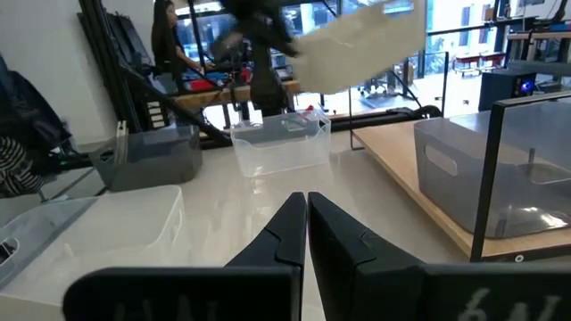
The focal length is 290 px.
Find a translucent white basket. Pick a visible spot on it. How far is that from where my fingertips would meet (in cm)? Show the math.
Where the fingertips would meet: pixel (313, 211), depth ≈ 10.9 cm
Translucent white basket: pixel (268, 155), depth ≈ 57.6 cm
Ahead = object depth − fingertip depth = 57.6 − 10.9 = 46.7 cm
Right of the fingertips ≈ -4.2 cm
Down from the fingertips ≈ -2.9 cm
Distance = √(ahead² + right² + down²) = √(46.7² + (-4.2)² + (-2.9)²) = 47.0 cm
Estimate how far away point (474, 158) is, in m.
0.258
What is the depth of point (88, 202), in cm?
41.1
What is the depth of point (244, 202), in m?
0.495
